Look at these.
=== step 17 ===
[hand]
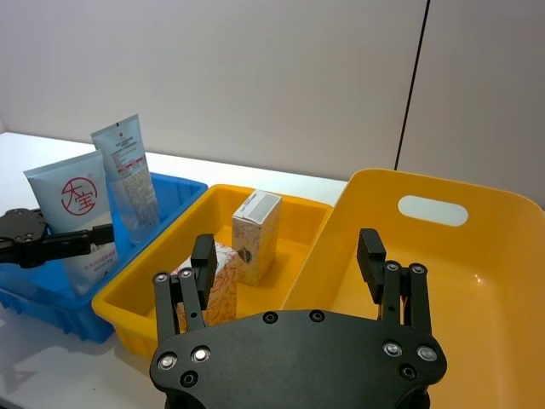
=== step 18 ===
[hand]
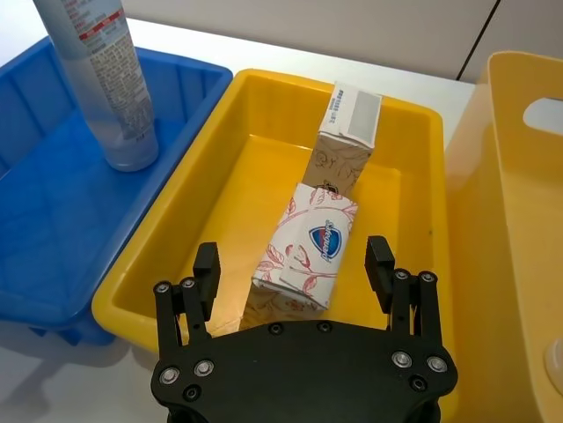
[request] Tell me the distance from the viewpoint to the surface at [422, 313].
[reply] 13.5 cm.
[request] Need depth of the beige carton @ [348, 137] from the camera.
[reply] 20.2 cm.
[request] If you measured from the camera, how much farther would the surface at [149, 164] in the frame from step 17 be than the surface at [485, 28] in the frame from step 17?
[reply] 26.3 cm.
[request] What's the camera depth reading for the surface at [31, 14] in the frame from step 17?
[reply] 64.5 cm.
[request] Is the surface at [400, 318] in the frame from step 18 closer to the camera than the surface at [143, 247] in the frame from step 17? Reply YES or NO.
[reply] YES.
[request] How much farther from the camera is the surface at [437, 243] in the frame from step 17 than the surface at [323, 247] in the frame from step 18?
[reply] 27.7 cm.
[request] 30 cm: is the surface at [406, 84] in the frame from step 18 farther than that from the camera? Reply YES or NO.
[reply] YES.
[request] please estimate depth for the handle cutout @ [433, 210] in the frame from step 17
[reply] 54.6 cm.
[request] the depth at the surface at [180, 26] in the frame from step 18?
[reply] 48.8 cm.
